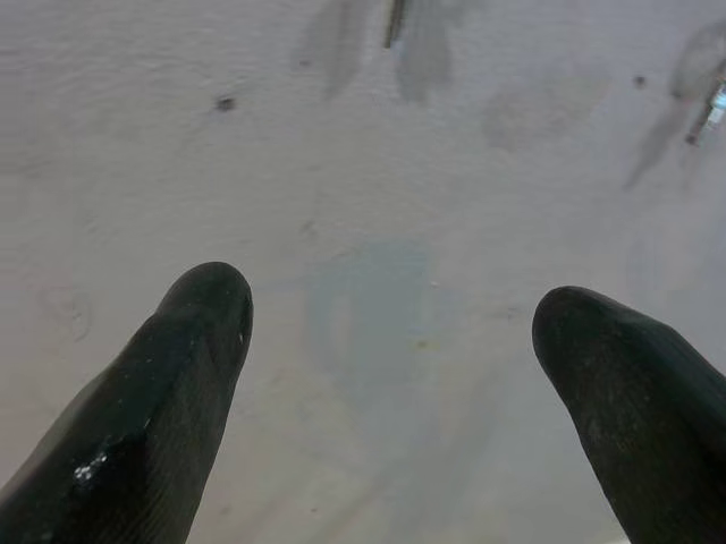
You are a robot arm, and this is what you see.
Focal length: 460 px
> How much farther from the viewer is point (214, 265) than point (161, 382) in centimeters?
3.8 cm
> Please report the distance between the lens and point (175, 305). [centimeters]
8.2 cm
> closest to cam between point (66, 331) and point (366, 498)?
Point (66, 331)
